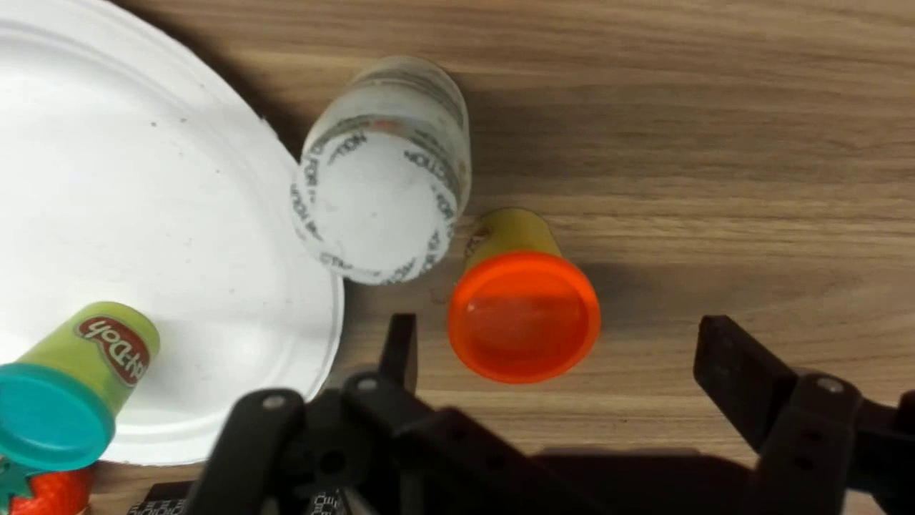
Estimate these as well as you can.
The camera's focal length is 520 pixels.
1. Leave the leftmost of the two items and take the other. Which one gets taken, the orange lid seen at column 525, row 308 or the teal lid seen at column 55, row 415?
the orange lid
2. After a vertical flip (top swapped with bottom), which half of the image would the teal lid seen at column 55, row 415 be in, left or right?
left
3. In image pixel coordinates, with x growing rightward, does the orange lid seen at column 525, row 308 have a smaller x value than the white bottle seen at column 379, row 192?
no
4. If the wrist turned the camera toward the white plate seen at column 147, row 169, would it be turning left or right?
left
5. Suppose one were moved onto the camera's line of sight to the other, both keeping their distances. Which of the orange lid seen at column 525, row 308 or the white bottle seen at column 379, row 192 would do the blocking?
the white bottle
